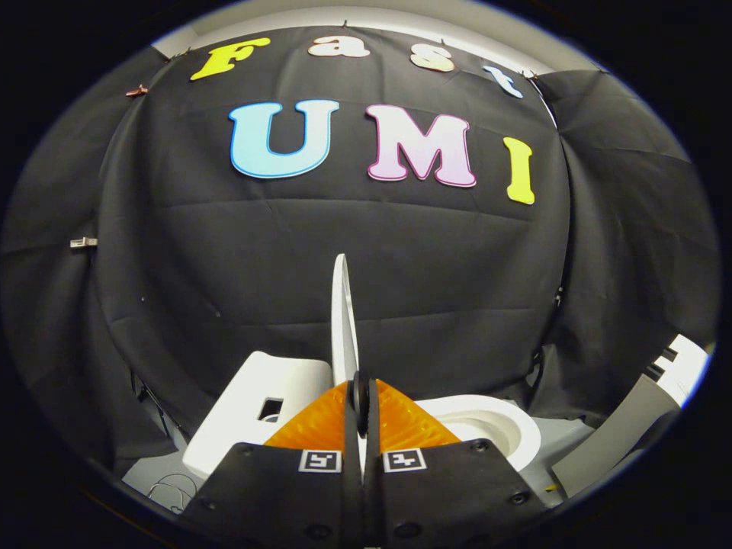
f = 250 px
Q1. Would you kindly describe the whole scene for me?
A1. A gripper with orange and black fingers reaches in from the bottom, in front of white objects that look like parts of a toilet, including a thin upright piece. Behind them hangs a black backdrop with colourful letters spelling "Fast UMI". A grey and white object is visible at the lower right.

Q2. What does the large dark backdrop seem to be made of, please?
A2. It seems to be made of fabric, as it hangs with visible folds and creases.

Q3. Kindly provide the distance between the small white toilet located at (x=479, y=427) and pixel (x=284, y=150). Measure in cm. Leave out the unit.
A3. 101.8

Q4. The small white toilet located at (x=479, y=427) or pixel (x=537, y=288): which one is nearer the camera?
A4. small white toilet located at (x=479, y=427)

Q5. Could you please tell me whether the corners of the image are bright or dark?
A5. The corners are dark, because the wide-angle view is surrounded by a black rounded border.

Q6. Which is the more faraway one, pixel (x=238, y=278) or pixel (x=395, y=354)?
A6. pixel (x=395, y=354)

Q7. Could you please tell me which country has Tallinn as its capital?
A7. Estonia

Q8. How far back from the lens is pixel (x=268, y=207) in cm? Leave out the unit.
A8. 62.1

